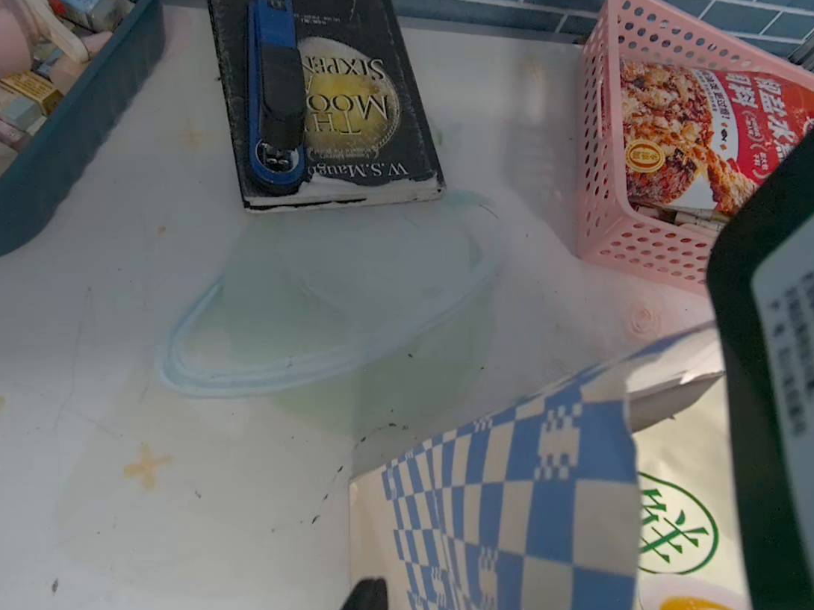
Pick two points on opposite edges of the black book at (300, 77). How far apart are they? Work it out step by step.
Real span ≈ 14.7 cm
Edge pixels: (223, 91), (407, 58)
Span in pixels = √((407 - 223)² + (91 - 58)²) = 187 px
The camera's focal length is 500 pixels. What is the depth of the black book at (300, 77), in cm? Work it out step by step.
Distance = focal length · real span / span in pixels = 500 · 14.7 / 187 = 39.3 cm
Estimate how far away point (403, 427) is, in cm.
33.8
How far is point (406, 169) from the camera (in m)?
0.389
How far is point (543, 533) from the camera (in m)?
0.073
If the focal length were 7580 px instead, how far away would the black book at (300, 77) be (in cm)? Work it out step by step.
Distance = focal length · real span / span in pixels = 7580 · 14.7 / 187 = 595.9 cm
